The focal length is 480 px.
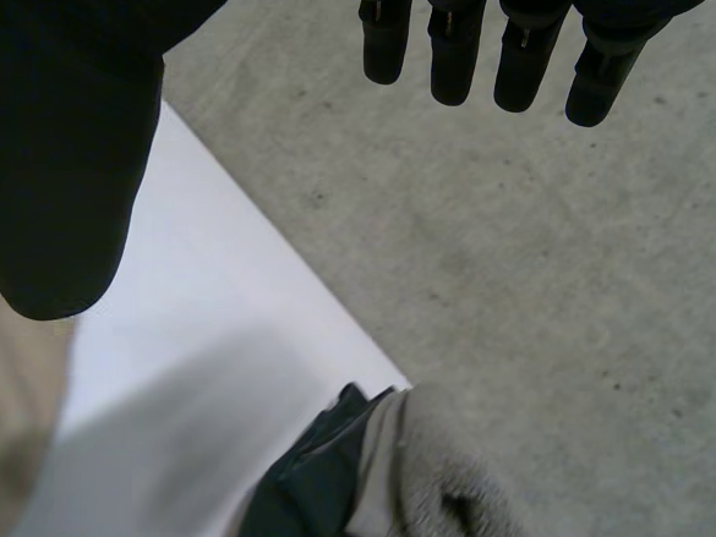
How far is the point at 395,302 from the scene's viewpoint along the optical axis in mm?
651

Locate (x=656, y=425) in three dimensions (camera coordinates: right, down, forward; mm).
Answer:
(371, 195, 587)

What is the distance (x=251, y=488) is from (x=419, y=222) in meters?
0.385

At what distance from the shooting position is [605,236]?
0.561m

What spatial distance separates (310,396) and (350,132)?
13.32 inches

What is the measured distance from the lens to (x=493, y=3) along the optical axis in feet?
1.787

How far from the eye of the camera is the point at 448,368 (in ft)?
2.128

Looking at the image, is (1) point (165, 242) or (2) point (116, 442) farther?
(1) point (165, 242)

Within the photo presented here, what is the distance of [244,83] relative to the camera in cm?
64.8

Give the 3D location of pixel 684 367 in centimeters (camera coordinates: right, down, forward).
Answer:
(39.0, 11.8, 56.5)

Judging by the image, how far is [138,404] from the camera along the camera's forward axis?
31.8 centimetres

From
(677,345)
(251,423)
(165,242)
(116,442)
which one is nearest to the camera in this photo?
(116,442)

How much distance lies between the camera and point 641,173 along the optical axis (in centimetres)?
53.7

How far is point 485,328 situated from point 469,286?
0.193 feet

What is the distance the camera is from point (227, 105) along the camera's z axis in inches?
26.01

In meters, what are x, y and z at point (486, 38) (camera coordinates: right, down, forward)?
(0.148, -0.265, 0.554)

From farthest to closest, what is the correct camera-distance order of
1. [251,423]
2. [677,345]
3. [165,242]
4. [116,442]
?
[677,345] > [165,242] > [251,423] > [116,442]

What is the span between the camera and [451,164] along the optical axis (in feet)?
1.949

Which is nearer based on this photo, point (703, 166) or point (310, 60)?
point (703, 166)

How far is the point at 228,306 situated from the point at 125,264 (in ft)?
0.339

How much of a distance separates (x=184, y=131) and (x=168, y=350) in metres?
0.396

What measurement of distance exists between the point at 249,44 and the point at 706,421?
29.25 inches

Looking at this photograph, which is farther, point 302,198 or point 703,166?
point 302,198
